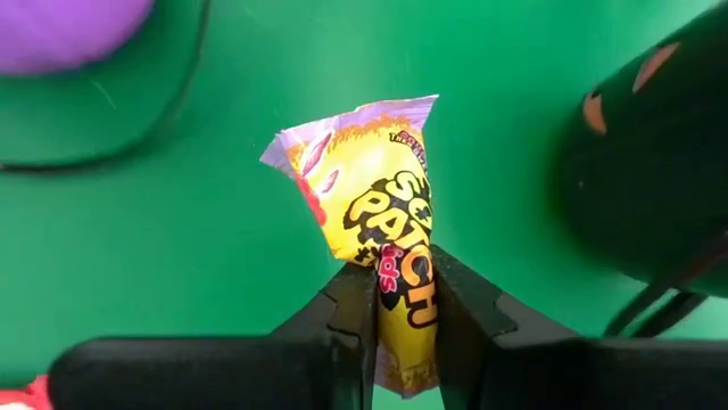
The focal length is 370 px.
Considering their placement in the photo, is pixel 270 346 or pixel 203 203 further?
pixel 203 203

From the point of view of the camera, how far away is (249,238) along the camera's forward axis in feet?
0.738

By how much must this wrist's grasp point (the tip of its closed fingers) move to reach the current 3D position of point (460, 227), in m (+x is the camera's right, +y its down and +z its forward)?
(0.056, -0.002, 0.143)

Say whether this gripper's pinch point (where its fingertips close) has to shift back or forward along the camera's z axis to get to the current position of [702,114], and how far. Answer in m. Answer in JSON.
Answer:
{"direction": "forward", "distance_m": 0.045}

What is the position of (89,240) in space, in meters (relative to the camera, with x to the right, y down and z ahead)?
(-0.155, 0.022, 0.208)

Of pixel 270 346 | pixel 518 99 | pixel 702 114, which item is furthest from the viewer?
pixel 518 99

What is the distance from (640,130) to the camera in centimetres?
18.6

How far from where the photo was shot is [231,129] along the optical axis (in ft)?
0.763

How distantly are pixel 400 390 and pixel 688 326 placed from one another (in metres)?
0.305

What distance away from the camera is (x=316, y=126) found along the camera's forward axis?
0.099m

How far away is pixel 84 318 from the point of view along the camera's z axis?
0.202m

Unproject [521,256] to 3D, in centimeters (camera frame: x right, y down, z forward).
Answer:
(11.2, 3.8, 25.8)

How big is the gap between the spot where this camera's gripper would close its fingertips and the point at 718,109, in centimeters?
14.9

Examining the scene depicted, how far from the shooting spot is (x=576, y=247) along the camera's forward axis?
267 millimetres

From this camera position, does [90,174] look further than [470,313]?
Yes

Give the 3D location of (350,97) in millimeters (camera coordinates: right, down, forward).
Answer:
(-8, -72, 251)

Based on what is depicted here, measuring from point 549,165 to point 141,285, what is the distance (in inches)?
11.16

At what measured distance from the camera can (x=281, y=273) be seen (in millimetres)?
226

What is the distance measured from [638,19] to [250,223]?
1.173 ft

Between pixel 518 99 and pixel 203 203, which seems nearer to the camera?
pixel 203 203

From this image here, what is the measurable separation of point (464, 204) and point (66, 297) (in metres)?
0.246

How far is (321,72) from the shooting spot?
0.818ft

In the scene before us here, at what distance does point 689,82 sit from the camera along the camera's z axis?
16.2 centimetres

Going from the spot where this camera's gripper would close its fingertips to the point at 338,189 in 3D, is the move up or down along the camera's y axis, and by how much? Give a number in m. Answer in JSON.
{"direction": "up", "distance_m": 0.022}

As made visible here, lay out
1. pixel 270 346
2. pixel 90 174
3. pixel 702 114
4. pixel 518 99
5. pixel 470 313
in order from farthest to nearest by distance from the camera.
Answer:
pixel 518 99
pixel 90 174
pixel 702 114
pixel 470 313
pixel 270 346

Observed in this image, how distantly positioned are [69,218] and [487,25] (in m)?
0.308
